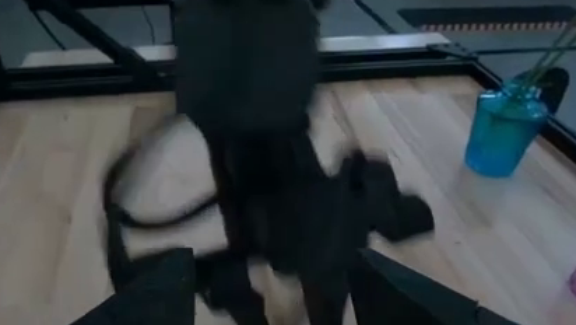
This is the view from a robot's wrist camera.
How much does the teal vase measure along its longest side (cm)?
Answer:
9.9 cm
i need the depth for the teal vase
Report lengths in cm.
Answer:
46.2 cm
